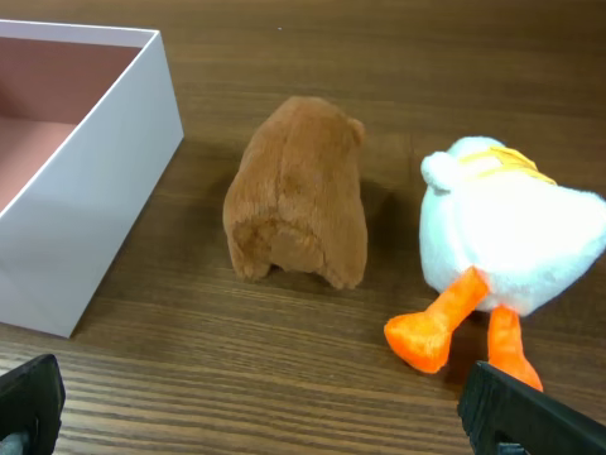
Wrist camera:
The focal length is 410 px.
> please estimate depth for the point at (x=298, y=418)
No need to be exact.
The estimated depth of the point at (x=298, y=418) from the camera is 21 cm.
> What's the depth of the point at (x=408, y=82) in this frame? No need to be exact.
The distance between the camera and the point at (x=408, y=82) comes out to 41 cm.
> What's the distance to the point at (x=504, y=379) from the camera position? No need to be exact.
Looking through the camera, the point at (x=504, y=379) is about 9 cm away.
> For the point at (x=590, y=327) and the point at (x=243, y=413), how much farther from the camera is the first? No need to be exact.
Relative to the camera, the point at (x=590, y=327) is deeper than the point at (x=243, y=413) by 4 cm.
> Tell me whether the point at (x=340, y=68) is closer to the camera than the point at (x=567, y=368). (Y/N)
N
